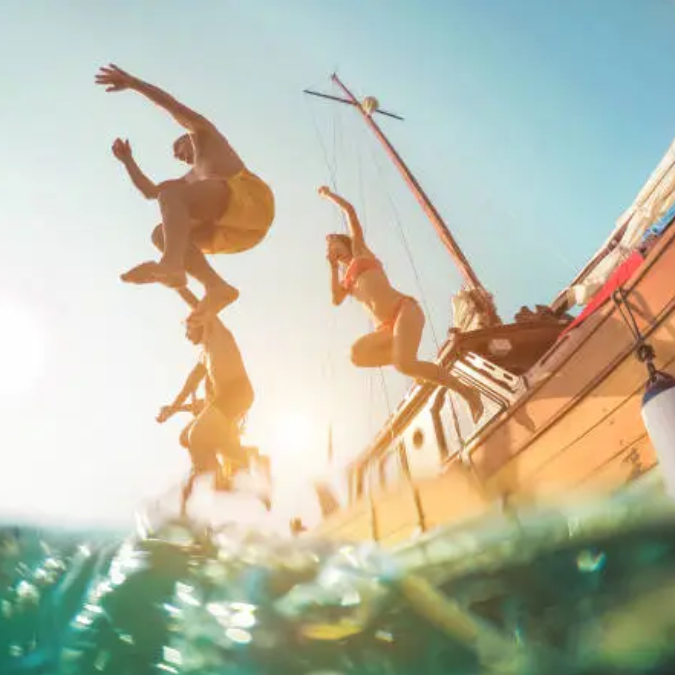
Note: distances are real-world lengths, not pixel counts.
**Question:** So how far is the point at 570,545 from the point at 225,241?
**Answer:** Measured point to point, the point at 570,545 and the point at 225,241 are 5.0 ft apart.

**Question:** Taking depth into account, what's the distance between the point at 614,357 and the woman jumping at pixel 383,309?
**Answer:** Between the point at 614,357 and the woman jumping at pixel 383,309, the distance is 3.7 ft.

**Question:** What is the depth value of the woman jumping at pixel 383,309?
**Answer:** From where the picture was taken, the woman jumping at pixel 383,309 is about 10.9 ft away.

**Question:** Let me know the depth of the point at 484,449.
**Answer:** The estimated depth of the point at 484,449 from the camera is 11.2 ft.

